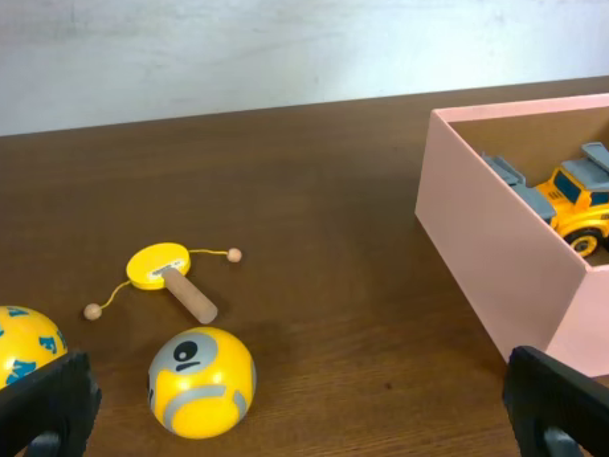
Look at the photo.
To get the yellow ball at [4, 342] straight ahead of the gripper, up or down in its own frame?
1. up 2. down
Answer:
2
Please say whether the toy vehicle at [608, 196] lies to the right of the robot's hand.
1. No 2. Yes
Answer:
2
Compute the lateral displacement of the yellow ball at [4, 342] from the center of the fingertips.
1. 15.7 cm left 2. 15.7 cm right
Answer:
1
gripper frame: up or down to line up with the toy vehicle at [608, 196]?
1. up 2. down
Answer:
2
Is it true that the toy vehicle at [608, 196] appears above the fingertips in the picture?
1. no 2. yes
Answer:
2
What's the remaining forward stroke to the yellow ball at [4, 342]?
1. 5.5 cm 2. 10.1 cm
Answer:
2
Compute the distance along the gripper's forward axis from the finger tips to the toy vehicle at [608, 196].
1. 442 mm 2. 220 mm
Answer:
2
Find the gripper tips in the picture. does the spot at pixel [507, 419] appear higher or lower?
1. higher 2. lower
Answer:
2
